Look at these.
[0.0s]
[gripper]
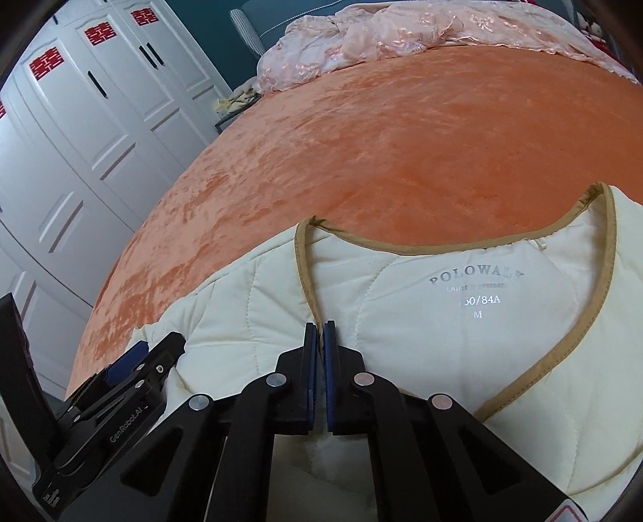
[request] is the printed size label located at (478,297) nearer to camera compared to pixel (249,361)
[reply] yes
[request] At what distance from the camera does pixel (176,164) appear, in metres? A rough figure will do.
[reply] 1.10 meters
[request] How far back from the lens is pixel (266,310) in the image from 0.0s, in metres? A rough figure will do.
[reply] 0.13 meters
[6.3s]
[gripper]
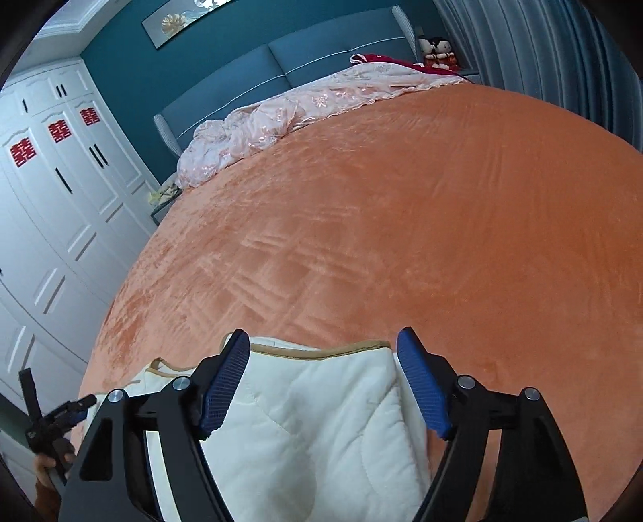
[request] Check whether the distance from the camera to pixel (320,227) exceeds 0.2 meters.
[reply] yes
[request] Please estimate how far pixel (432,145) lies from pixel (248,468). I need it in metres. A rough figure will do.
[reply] 0.62 meters
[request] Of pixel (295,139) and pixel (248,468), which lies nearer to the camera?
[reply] pixel (248,468)
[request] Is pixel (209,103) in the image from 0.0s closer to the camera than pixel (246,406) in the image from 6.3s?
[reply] no
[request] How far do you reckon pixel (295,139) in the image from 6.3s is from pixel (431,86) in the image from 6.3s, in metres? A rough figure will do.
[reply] 0.74 meters
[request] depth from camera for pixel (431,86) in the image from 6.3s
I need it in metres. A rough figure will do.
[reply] 0.89 meters
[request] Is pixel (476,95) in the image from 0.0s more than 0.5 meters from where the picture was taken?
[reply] no
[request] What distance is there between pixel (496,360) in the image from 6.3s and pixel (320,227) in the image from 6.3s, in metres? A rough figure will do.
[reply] 0.32 meters
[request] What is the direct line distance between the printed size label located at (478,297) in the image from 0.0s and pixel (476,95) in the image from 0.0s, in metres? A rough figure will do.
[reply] 0.29 meters
